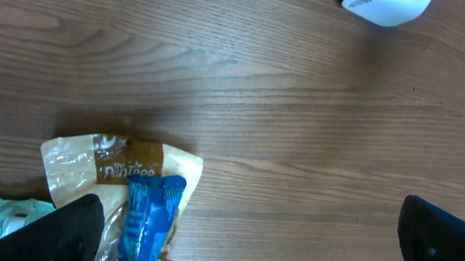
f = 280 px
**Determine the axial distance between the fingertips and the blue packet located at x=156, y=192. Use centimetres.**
13.3cm.

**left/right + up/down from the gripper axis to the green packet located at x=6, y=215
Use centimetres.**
Left 22.3cm, down 12.9cm.

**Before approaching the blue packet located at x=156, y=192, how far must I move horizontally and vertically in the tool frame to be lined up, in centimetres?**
Left 8.5cm, down 11.3cm.

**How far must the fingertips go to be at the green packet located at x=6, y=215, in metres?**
0.284m.

